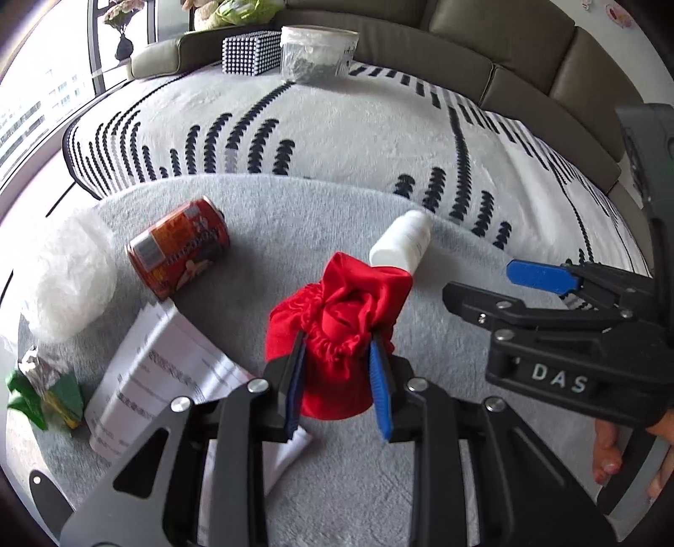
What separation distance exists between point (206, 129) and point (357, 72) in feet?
1.571

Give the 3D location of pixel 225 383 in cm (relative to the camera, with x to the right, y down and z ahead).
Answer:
(-7.9, 7.8, 15.8)

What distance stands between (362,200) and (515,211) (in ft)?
0.958

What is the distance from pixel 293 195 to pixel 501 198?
13.77 inches

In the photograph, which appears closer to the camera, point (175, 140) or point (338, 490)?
point (338, 490)

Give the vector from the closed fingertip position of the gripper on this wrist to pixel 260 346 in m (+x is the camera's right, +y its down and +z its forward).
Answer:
(-0.064, 0.026, 0.070)

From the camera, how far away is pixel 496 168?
0.420m

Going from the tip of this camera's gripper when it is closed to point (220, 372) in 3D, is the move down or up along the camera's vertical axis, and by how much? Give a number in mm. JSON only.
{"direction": "down", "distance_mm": 37}

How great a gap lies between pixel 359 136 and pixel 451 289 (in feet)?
1.101

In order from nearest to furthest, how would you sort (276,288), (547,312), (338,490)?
(547,312), (338,490), (276,288)

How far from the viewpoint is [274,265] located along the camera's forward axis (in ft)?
0.797

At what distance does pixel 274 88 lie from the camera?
0.427m

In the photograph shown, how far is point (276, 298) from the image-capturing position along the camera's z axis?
0.226 m

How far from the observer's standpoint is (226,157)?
1.248ft

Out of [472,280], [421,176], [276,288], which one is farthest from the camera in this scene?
[421,176]

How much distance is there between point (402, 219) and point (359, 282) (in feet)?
0.549

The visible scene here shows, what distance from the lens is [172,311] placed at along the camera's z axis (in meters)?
0.166

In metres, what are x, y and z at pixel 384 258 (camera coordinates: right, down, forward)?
(0.043, -0.014, 0.235)

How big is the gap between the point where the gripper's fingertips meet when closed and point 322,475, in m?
0.123

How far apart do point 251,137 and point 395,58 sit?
2.647 ft

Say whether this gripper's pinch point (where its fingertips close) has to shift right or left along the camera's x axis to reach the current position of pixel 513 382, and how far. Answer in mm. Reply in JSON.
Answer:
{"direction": "right", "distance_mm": 62}

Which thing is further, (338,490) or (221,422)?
(338,490)

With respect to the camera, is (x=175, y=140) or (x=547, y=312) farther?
(x=175, y=140)

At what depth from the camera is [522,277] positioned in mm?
155

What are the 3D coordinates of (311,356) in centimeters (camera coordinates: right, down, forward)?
(-1.1, 3.5, 10.5)

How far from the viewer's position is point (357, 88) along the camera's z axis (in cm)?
47.4

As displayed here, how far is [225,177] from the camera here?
0.301 meters
